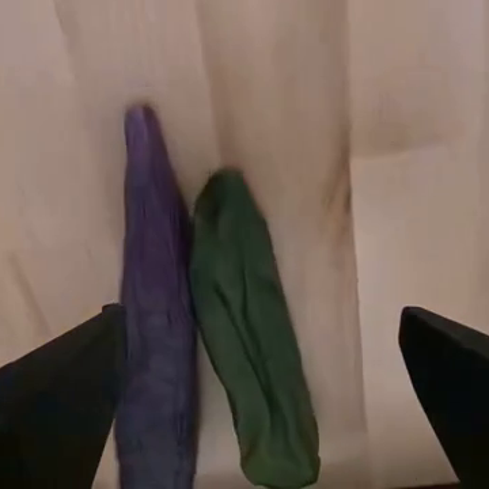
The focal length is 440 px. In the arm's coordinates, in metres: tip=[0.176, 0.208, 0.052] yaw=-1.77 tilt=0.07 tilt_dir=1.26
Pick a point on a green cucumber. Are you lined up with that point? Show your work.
Green cucumber: pixel (246, 326)
Spot straight below the gripper: (269, 243)
Error right in the image ≈ -0.007 m
Error up in the image ≈ -0.030 m
Image right, in the arm's axes = (cos(yaw), sin(yaw)) = (cos(-1.77), sin(-1.77)) = (-0.198, -0.980)
Image up, in the arm's axes = (-sin(yaw), cos(yaw)) = (0.980, -0.198)
Move = error right · image right + error up · image up = -0.007 · (-0.198, -0.980) + (-0.030) · (0.980, -0.198) = (-0.028, 0.013) m
Goal = tip + move = (0.176, 0.208) + (-0.028, 0.013) = (0.148, 0.221) m
Distance to move = √((-0.028)² + 0.013²) = 0.031 m
Lined up (within 0.02 m)? 0.031 ≥ 0.02, so no
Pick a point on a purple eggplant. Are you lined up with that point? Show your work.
Purple eggplant: pixel (154, 299)
Spot straight below the gripper: (269, 243)
Error right in the image ≈ -0.040 m
Error up in the image ≈ -0.017 m
Image right, in the arm's axes = (cos(yaw), sin(yaw)) = (cos(-1.77), sin(-1.77)) = (-0.198, -0.980)
Image up, in the arm's axes = (-sin(yaw), cos(yaw)) = (0.980, -0.198)
Move = error right · image right + error up · image up = -0.040 · (-0.198, -0.980) + (-0.017) · (0.980, -0.198) = (-0.009, 0.043) m
Goal = tip + move = (0.176, 0.208) + (-0.009, 0.043) = (0.167, 0.251) m
Distance to move = √((-0.009)² + 0.043²) = 0.044 m
Lined up (within 0.02 m)? 0.044 ≥ 0.02, so no
